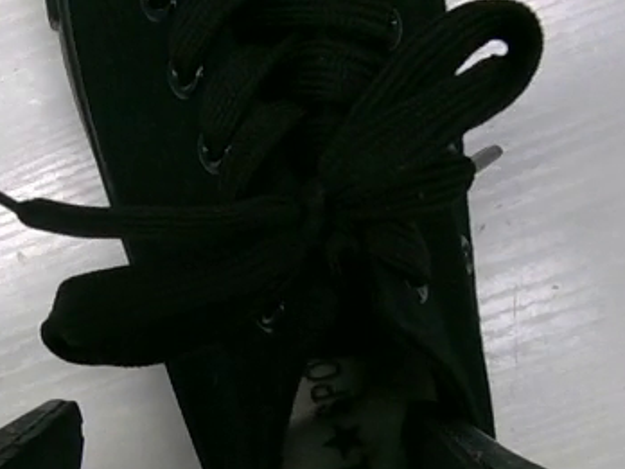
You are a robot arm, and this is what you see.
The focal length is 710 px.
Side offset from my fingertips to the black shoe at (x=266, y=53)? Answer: 0.6 cm right
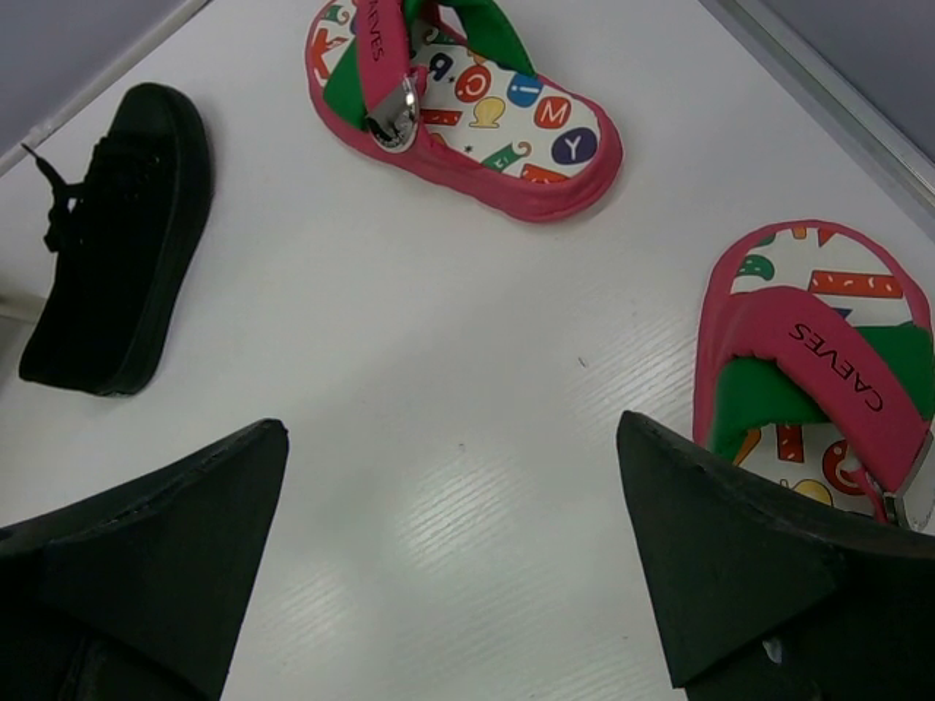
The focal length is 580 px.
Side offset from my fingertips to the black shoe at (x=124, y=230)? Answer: 24.6 cm left
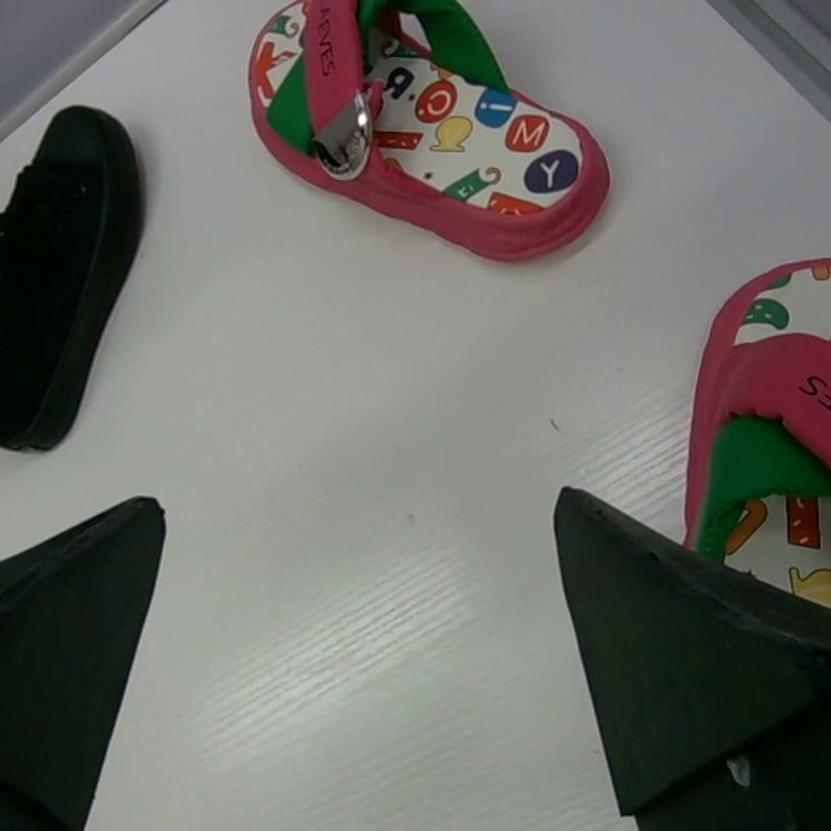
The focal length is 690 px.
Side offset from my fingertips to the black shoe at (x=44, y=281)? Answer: 21.5 cm left
